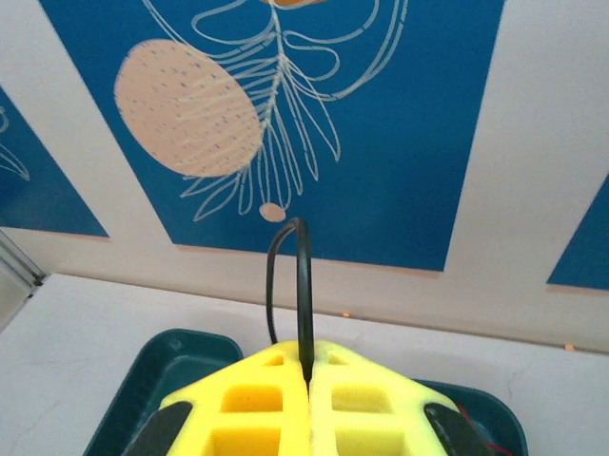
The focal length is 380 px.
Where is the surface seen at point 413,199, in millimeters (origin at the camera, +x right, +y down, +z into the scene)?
(126, -33, 424)

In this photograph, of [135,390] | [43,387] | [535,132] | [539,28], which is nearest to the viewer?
[539,28]

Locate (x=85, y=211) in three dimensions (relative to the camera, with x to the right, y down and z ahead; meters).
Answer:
(-0.350, -0.027, 0.597)

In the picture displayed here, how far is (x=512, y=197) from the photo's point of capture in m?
0.39

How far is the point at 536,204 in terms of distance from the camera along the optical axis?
15.33 inches

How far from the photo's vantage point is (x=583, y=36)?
0.28m

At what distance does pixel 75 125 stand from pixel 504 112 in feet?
1.59

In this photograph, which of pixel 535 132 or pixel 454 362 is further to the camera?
pixel 454 362

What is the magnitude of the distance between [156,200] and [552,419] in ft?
1.99

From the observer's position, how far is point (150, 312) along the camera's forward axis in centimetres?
67.4

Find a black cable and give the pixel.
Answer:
[304,285]

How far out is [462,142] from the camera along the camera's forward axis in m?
0.36

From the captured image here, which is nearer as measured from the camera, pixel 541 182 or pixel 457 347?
pixel 541 182

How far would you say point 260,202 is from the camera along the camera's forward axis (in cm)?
49.0

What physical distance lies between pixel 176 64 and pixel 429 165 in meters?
0.28

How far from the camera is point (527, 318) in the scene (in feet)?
1.74

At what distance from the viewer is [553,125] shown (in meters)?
0.33

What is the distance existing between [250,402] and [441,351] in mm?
551
